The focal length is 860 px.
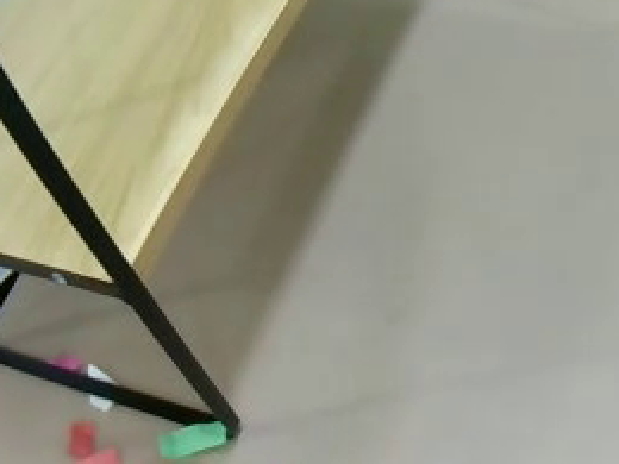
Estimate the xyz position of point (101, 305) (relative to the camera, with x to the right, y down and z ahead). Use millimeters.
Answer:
(-138, 47, 560)

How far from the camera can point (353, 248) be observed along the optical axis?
0.539 metres

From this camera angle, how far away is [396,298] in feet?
1.678

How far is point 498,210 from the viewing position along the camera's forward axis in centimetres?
53.3

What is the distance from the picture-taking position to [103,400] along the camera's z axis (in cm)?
51.4

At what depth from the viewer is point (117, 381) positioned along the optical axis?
0.521 m

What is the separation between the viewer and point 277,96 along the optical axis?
2.081 ft

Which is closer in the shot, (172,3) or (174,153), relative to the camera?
(174,153)

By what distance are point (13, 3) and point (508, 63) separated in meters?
0.342

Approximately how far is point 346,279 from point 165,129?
0.564ft

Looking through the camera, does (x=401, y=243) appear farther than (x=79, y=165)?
Yes

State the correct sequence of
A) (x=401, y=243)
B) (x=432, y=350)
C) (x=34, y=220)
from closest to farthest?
(x=34, y=220), (x=432, y=350), (x=401, y=243)

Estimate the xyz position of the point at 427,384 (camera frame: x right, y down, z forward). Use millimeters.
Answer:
(65, 85, 474)

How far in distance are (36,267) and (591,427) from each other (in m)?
0.294

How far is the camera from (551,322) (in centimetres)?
47.9

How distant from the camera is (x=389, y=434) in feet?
1.512

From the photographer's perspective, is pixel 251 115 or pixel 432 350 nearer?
pixel 432 350

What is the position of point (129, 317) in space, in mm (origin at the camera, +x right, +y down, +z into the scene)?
(-116, 53, 547)

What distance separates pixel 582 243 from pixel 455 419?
0.451 ft

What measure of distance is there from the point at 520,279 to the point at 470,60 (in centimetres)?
19.2

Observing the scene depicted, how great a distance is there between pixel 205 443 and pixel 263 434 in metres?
0.034

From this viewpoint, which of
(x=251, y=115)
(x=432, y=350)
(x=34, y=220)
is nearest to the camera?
(x=34, y=220)

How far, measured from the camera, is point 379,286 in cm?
51.9
